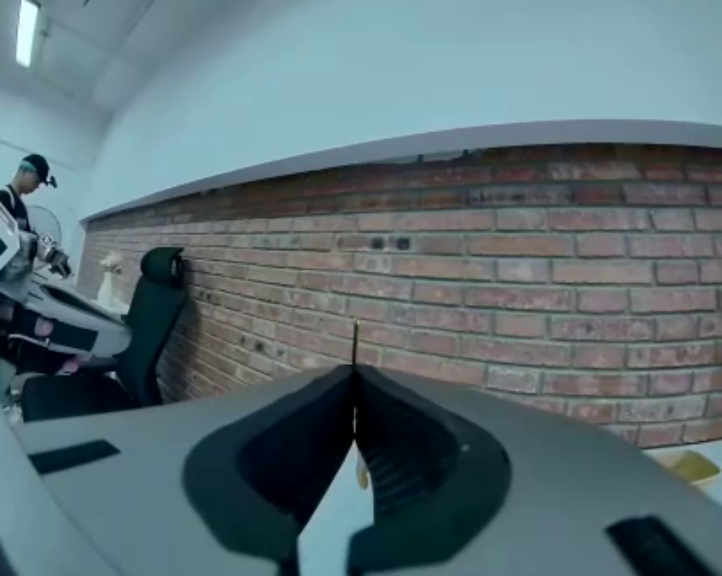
Quick one: depth of point [312, 205]? Use centimeters. Leave out the unit.
81
At what distance from the camera does point [425, 253] appear? Use centimeters. Leave out the unit.
64
From this vantage point, how far off is point [134, 384]? Use centimeters. Leave out the unit.
91
Can you tell me which is farther away, point [219, 24] or point [148, 118]?
point [148, 118]
Give me the depth of point [242, 178]. Use centimeters. Leave out the unit.
89
What's the camera depth reading for point [251, 104]? Use centimeters. Leave out the unit.
82
